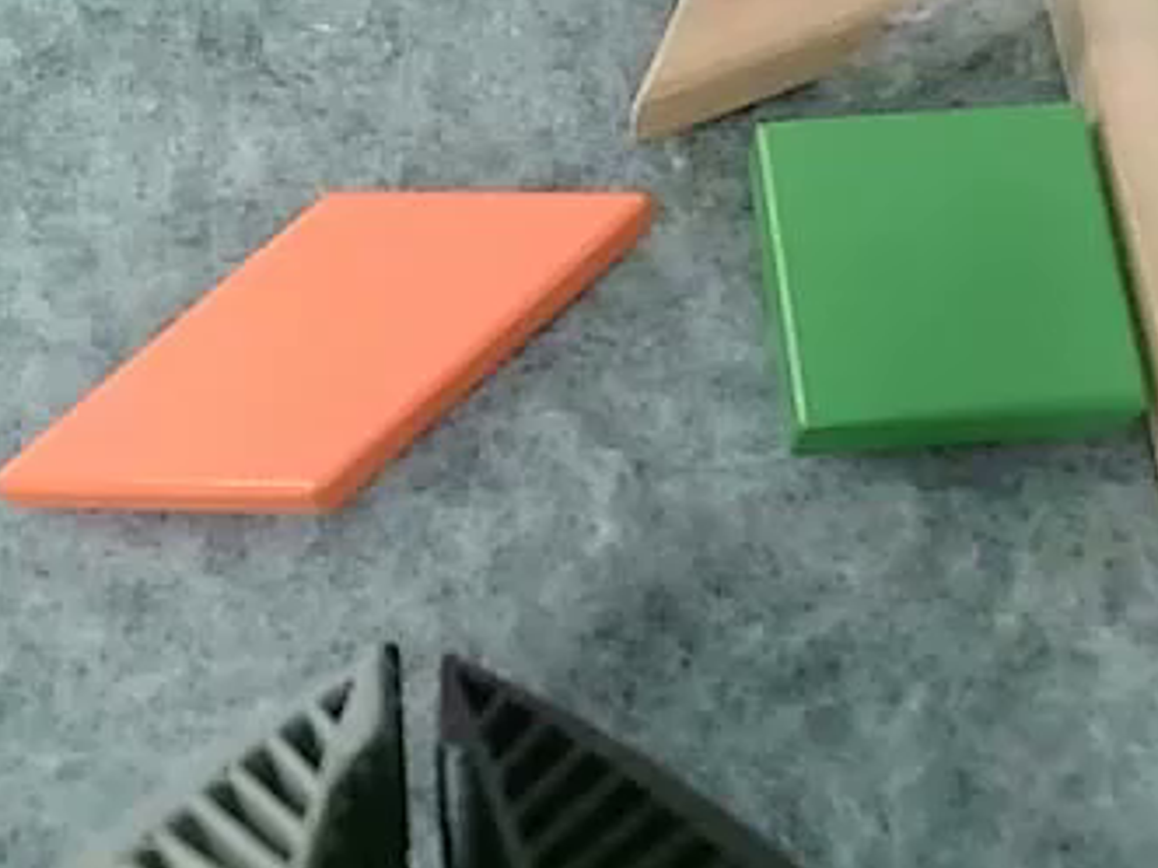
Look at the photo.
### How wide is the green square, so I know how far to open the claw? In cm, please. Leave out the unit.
3.4

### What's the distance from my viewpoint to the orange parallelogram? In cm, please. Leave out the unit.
15.8

